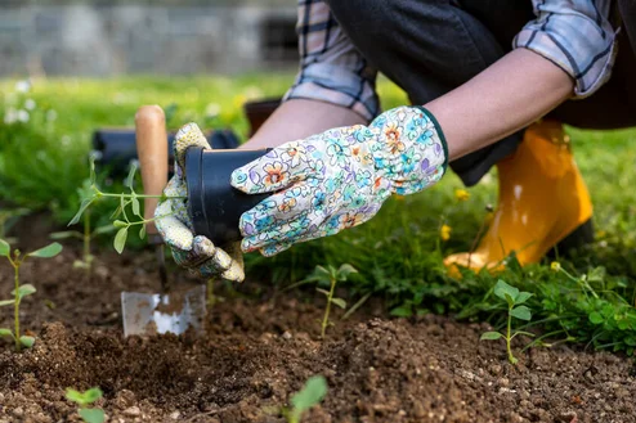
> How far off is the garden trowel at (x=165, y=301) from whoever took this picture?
roughly 4.6 ft
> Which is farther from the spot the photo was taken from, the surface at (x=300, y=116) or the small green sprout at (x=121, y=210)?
the surface at (x=300, y=116)
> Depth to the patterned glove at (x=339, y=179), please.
roughly 4.0 ft
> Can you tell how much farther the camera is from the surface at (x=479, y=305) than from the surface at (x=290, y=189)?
roughly 0.6 ft
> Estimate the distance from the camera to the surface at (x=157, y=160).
roughly 4.3 ft
